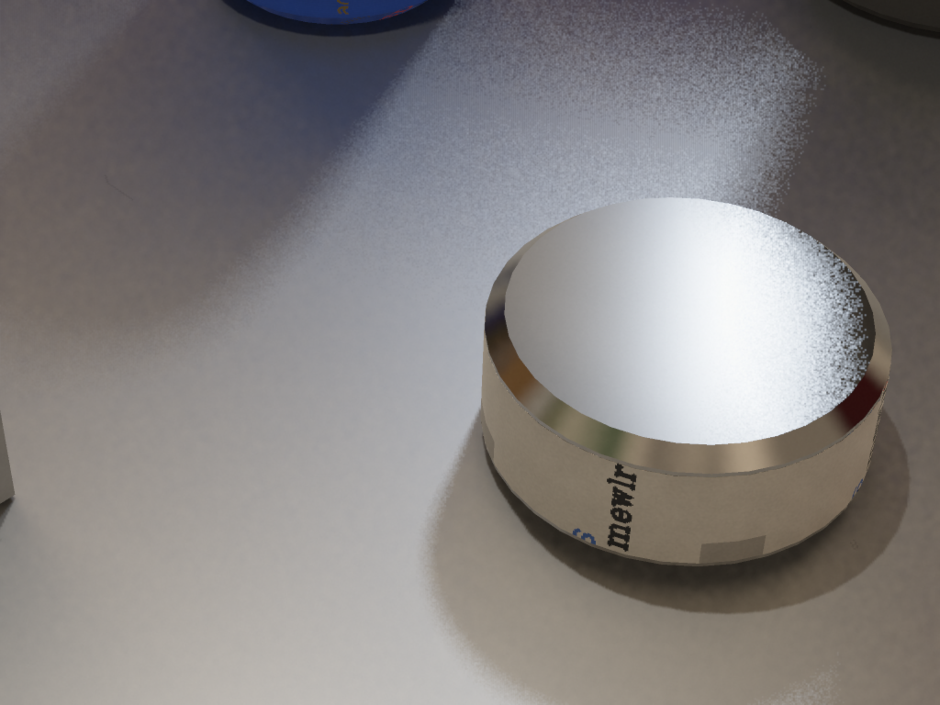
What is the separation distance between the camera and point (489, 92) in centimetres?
55.5

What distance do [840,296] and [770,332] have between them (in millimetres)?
20

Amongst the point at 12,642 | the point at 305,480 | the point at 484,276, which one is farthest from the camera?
the point at 484,276

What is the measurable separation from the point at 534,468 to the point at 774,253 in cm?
7.3

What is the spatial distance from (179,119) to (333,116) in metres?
0.039

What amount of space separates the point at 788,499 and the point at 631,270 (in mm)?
62

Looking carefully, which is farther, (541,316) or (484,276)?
(484,276)

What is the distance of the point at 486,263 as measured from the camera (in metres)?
0.503

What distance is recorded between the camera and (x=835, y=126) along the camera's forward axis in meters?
0.547

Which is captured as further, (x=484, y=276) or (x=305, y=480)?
(x=484, y=276)

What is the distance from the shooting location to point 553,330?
0.434 metres

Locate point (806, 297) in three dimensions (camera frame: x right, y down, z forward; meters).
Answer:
(0.071, -0.011, 0.444)

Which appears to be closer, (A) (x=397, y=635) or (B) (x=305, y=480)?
(A) (x=397, y=635)

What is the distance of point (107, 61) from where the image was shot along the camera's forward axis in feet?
1.839

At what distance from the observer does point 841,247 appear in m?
0.511

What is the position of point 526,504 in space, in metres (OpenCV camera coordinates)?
(0.012, 0.032, 0.440)

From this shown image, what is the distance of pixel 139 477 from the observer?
0.449 m

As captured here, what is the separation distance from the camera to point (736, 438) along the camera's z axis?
413 mm

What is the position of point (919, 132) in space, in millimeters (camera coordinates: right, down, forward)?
(116, -57, 546)

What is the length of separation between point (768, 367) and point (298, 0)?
7.82 inches

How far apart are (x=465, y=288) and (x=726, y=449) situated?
0.105m

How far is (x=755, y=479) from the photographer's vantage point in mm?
414

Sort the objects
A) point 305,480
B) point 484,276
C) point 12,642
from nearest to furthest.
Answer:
point 12,642 < point 305,480 < point 484,276
